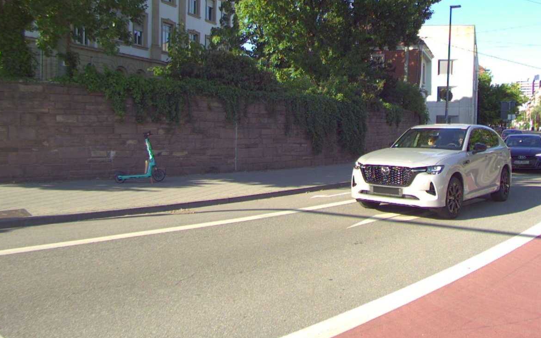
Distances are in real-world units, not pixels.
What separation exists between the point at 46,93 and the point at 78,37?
78.9 inches

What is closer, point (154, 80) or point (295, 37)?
point (154, 80)

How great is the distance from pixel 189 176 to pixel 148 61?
28.2m

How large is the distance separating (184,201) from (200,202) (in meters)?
0.37

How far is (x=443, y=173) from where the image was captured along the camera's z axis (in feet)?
25.7

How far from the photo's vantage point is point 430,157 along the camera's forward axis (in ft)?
26.0

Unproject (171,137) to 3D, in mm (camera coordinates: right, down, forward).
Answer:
(-2755, -866, 12819)

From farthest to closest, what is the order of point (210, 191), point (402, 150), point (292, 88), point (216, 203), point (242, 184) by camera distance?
point (292, 88) > point (242, 184) > point (210, 191) > point (216, 203) > point (402, 150)

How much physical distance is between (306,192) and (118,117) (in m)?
5.19

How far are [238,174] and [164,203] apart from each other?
4365 mm

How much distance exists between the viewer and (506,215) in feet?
26.9

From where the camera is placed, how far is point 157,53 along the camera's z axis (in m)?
39.0

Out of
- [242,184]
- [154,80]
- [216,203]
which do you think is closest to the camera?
[216,203]

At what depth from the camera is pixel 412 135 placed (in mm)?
9892

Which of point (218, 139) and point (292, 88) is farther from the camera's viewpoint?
point (292, 88)

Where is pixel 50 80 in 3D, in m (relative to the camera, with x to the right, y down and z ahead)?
(-5.32, -2.07, 11.08)

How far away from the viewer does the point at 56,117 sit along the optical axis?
11.3 m

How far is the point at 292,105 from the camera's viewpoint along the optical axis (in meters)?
15.6

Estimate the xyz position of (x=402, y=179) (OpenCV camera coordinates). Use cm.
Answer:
(233, 18, 811)

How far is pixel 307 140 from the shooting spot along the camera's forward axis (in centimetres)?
1634

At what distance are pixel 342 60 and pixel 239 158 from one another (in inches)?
427

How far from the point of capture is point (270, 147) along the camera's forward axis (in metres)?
15.1

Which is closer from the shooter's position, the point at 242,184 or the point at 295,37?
the point at 242,184
